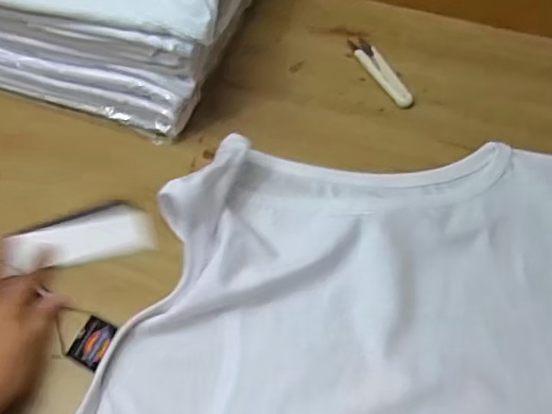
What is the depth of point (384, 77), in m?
0.59
